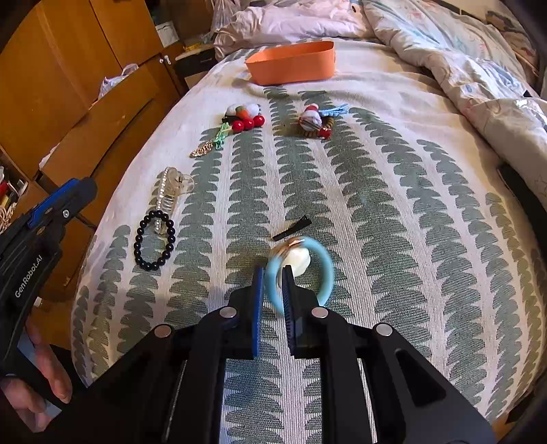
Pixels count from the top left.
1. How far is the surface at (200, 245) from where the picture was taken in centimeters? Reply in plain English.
The depth at the surface at (200, 245) is 22.0 centimeters.
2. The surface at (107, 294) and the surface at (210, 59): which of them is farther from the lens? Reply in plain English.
In terms of distance to the camera, between the surface at (107, 294) and the surface at (210, 59) the larger belongs to the surface at (210, 59).
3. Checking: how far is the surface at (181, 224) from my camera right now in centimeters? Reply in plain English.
Seen from the camera, the surface at (181, 224) lies at a depth of 23.9 centimeters.
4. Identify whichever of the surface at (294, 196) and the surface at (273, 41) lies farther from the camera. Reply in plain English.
Of the surface at (294, 196) and the surface at (273, 41), the more distant from the viewpoint is the surface at (273, 41).
